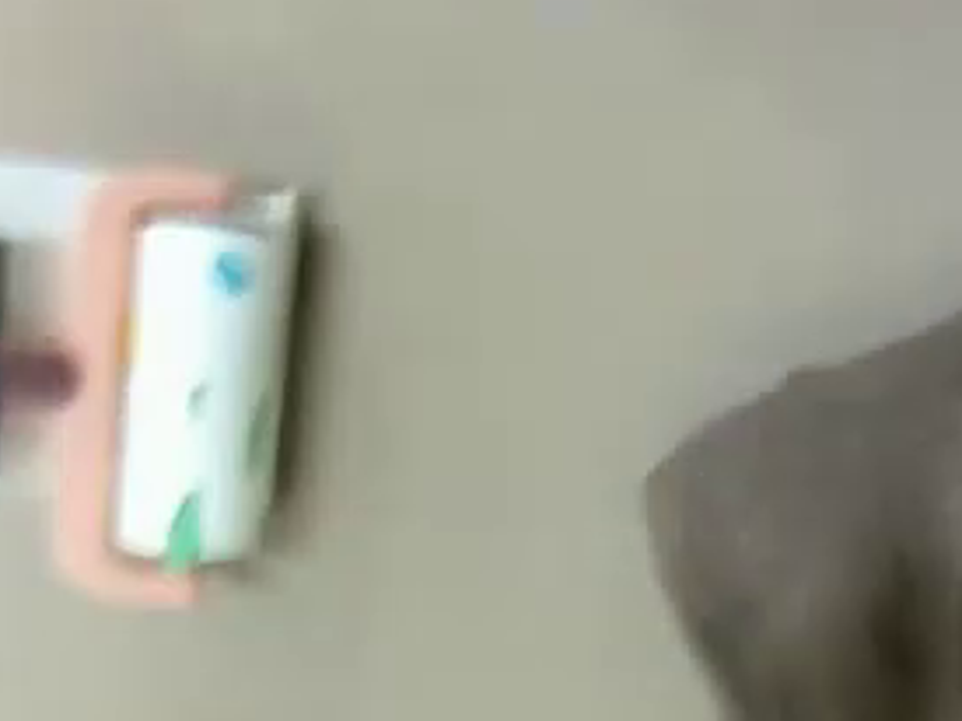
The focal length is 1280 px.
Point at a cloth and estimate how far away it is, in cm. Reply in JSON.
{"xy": [935, 558], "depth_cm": 28.3}
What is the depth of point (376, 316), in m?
0.39
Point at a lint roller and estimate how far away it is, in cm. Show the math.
Position in the image: (180, 260)
Edge pixels: (156, 603), (190, 173)
Span in pixels = √((190 - 156)² + (603 - 173)²) = 431 px
Physical span ≈ 13.1 cm
Depth = focal length · physical span / span in pixels = 1280 · 13.1 / 431 = 38.9 cm
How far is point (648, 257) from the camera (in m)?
0.34
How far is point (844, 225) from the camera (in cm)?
30.9
